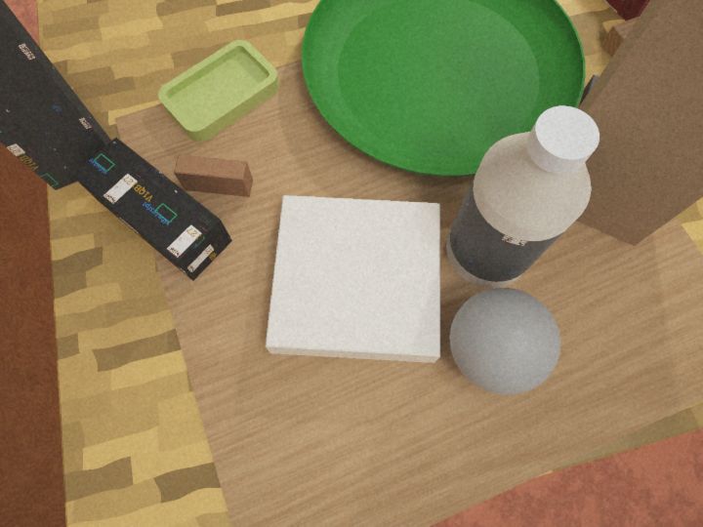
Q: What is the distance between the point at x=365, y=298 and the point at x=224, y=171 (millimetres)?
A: 140
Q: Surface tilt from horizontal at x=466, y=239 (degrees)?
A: 90
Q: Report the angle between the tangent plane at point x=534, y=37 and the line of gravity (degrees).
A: 65
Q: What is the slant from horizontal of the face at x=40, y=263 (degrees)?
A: 90
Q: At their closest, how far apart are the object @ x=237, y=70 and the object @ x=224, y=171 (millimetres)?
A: 30
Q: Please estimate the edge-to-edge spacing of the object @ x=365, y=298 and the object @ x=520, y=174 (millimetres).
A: 9
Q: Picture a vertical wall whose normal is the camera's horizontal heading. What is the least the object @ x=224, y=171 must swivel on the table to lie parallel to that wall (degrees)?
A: 7
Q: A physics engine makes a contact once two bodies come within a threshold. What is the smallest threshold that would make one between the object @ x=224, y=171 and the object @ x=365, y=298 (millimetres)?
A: 32
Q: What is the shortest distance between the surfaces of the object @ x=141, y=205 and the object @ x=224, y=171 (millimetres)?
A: 8
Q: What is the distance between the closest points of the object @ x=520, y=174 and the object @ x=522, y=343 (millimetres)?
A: 12
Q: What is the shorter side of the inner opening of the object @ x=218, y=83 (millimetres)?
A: 43
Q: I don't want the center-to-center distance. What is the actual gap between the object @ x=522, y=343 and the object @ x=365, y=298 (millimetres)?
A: 6
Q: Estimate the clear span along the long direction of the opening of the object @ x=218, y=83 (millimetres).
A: 77
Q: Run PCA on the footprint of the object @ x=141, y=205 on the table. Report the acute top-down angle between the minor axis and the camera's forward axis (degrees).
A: 39
